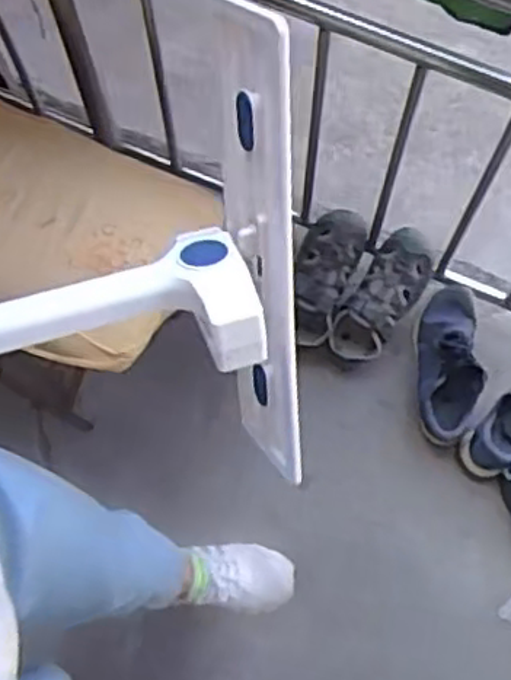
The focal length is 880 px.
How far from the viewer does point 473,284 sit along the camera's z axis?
4.939 feet

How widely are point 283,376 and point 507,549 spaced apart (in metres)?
0.817

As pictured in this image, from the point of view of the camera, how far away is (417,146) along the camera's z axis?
8.519 ft

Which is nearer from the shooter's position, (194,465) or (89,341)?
(89,341)

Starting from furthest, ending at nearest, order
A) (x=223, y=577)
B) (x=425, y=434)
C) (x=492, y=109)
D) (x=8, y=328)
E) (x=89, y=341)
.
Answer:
(x=492, y=109) > (x=425, y=434) > (x=223, y=577) > (x=89, y=341) > (x=8, y=328)

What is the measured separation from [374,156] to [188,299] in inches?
80.95

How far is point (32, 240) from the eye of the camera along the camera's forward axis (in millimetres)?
1193

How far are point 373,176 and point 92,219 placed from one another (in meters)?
1.587

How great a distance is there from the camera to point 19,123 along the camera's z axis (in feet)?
4.176

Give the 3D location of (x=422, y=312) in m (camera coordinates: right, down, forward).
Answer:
(0.289, -0.048, 1.510)

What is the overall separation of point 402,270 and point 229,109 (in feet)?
2.618

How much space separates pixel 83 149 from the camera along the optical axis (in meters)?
1.269

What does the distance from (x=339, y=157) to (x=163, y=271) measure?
205.9 centimetres

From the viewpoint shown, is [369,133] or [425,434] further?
[369,133]

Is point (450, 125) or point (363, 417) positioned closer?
point (363, 417)

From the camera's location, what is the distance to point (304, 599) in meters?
1.498

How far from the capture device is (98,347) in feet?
3.706

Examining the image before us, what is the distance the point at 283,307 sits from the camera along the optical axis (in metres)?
0.786

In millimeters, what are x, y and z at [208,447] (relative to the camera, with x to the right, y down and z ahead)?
(-80, 187, 1563)

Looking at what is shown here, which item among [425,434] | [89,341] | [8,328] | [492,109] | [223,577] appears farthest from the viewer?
[492,109]

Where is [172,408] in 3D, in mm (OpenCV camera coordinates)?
(-144, 119, 1569)

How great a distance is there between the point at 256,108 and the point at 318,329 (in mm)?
841

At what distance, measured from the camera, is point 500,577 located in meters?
1.459
